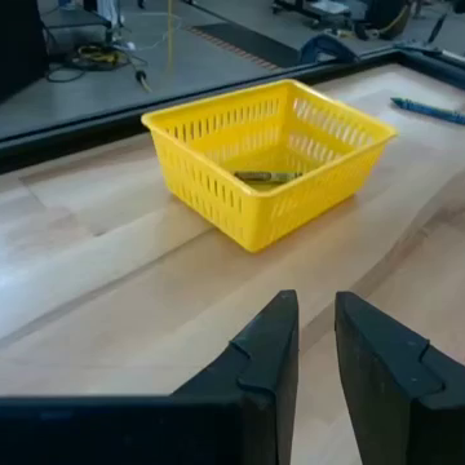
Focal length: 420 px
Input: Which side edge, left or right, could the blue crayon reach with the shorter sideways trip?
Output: right
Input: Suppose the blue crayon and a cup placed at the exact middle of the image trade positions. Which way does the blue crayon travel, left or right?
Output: left
